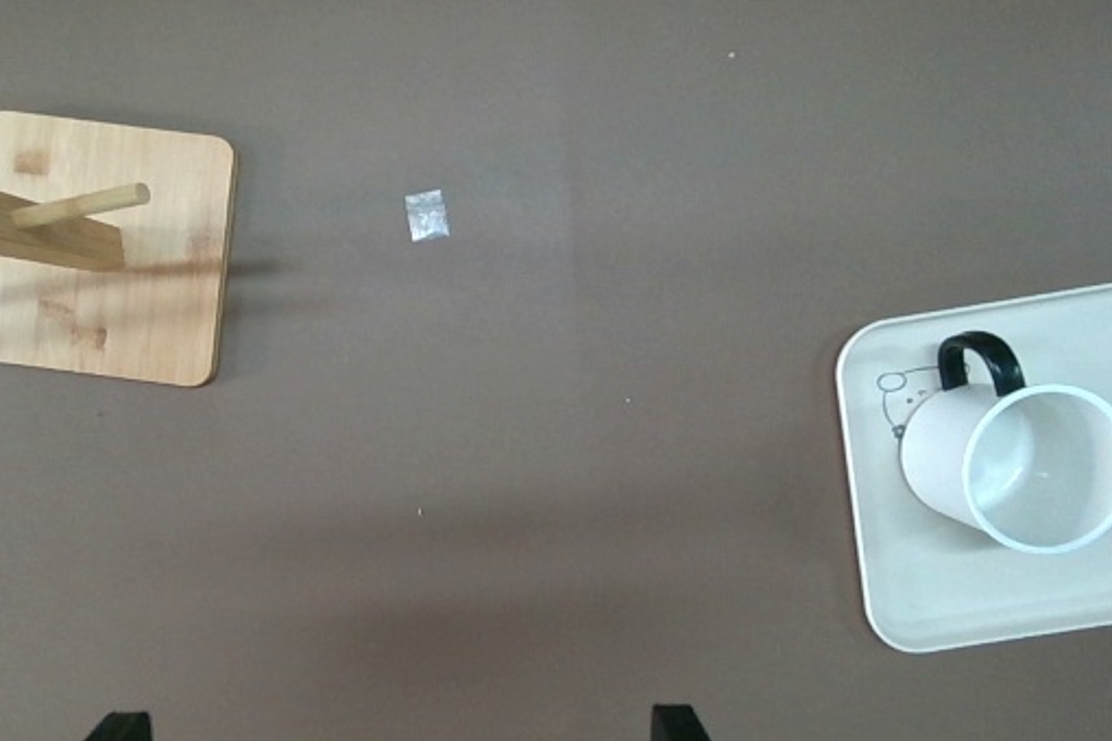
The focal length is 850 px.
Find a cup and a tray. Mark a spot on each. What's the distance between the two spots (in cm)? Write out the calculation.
Cup: pixel (1023, 463), depth ≈ 53.5 cm
Tray: pixel (940, 585), depth ≈ 54.2 cm
Offset in the image plane ≈ 9.3 cm
Depth offset = 54.2 - 53.5 = 0.7 cm
Straight-line distance = √(offset in the image plane² + depth offset²) = √(9.3² + 0.7²) = 9.3 cm
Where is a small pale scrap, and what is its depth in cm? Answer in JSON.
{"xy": [426, 212], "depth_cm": 53.4}
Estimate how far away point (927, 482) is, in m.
0.508
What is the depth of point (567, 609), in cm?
54.9
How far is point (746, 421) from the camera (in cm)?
53.9
